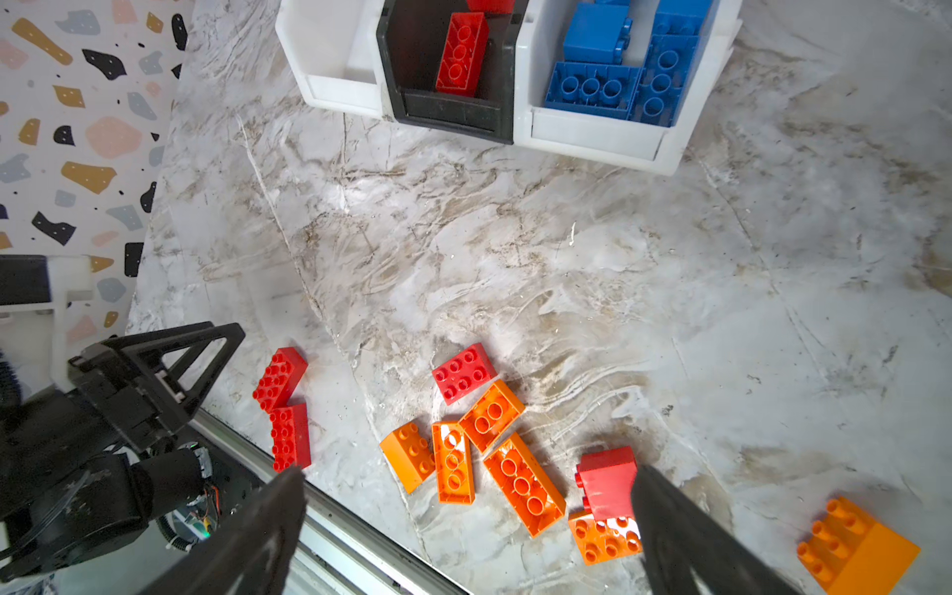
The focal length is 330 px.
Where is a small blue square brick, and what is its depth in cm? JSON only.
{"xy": [600, 29], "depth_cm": 24.4}
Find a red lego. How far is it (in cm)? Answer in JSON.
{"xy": [467, 370], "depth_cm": 28.8}
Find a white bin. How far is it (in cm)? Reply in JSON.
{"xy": [636, 145], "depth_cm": 22.9}
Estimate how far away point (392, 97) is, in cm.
29.9
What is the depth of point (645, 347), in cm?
25.5
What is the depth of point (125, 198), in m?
0.534
